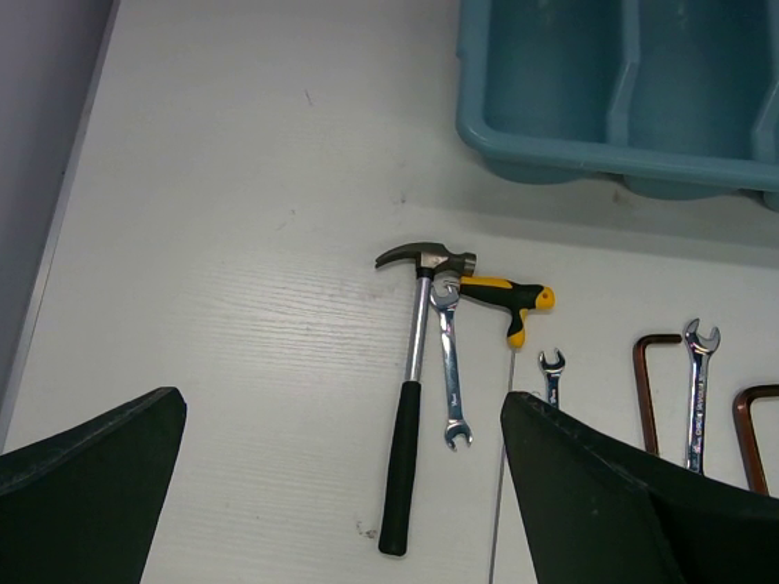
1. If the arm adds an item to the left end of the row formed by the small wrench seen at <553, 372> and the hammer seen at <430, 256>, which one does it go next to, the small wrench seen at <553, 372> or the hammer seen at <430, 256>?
the hammer
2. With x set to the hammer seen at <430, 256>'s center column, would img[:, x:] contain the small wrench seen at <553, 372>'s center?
yes
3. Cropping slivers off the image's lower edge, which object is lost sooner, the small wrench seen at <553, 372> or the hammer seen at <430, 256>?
the small wrench
